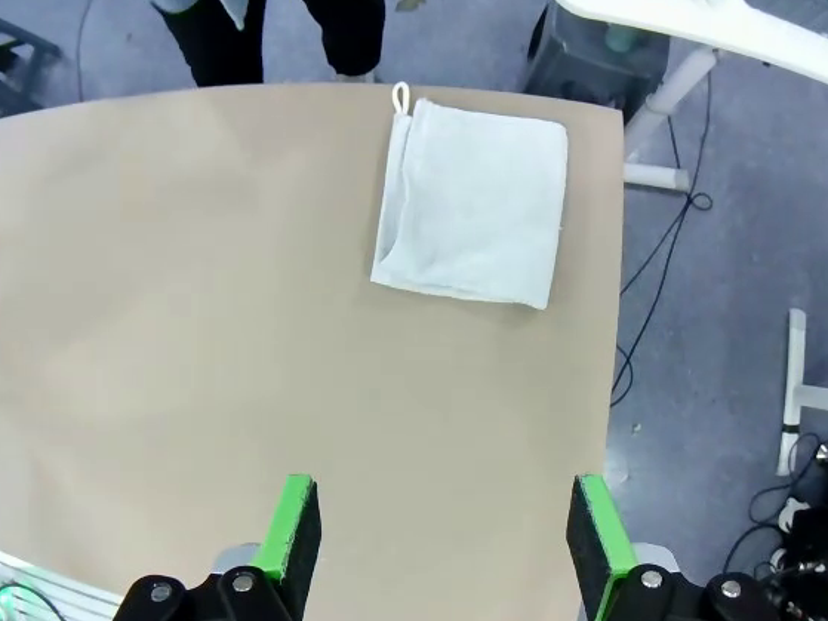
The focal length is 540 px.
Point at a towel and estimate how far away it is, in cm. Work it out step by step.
Position in the image: (476, 181)
Edge pixels: (386, 184), (562, 208)
Size in the image = √((562 − 386)² + (208 − 184)²) = 178 px
Actual size ≈ 17.2 cm
Depth = focal length × actual size / size in the image = 540 × 17.2 / 178 = 52.2 cm
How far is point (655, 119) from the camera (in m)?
0.957
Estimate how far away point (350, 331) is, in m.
0.515
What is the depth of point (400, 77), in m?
1.398
